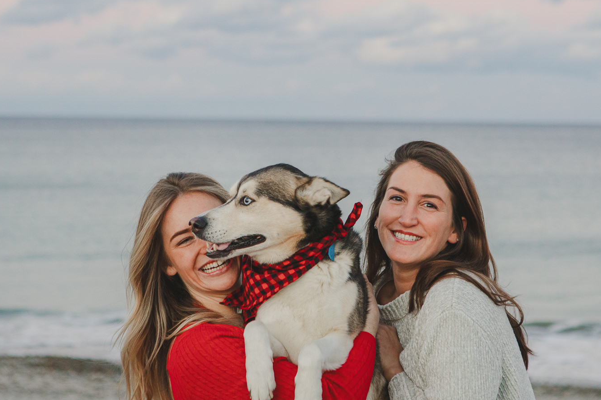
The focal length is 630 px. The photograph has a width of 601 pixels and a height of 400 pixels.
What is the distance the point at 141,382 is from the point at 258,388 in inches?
42.6

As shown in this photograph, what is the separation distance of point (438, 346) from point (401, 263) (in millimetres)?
701

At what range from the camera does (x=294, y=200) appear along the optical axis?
3105 millimetres

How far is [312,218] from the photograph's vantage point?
10.1 feet

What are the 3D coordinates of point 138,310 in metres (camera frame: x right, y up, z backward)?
(-0.82, -0.56, -3.25)

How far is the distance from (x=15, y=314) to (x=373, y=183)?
20412 mm

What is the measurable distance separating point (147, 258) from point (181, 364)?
0.75 m

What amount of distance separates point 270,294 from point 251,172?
60 centimetres

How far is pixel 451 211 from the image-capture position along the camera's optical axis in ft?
10.5

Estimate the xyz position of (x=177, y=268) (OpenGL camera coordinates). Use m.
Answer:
(-0.64, -0.35, -3.30)

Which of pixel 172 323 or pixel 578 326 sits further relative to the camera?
pixel 578 326

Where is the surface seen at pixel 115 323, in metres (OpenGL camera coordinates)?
(-3.30, -2.21, -11.45)

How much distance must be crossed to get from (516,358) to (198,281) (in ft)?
5.16

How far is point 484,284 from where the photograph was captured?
9.32 feet

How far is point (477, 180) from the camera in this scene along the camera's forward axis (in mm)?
37387

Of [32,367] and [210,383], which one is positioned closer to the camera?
[210,383]

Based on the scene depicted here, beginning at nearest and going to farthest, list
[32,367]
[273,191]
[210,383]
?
[210,383]
[273,191]
[32,367]

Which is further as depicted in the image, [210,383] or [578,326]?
[578,326]

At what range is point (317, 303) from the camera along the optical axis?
2.90 metres

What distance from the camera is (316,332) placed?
287 cm

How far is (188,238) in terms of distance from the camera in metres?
3.21

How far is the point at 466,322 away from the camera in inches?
102

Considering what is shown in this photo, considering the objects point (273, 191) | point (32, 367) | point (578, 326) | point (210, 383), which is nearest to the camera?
point (210, 383)
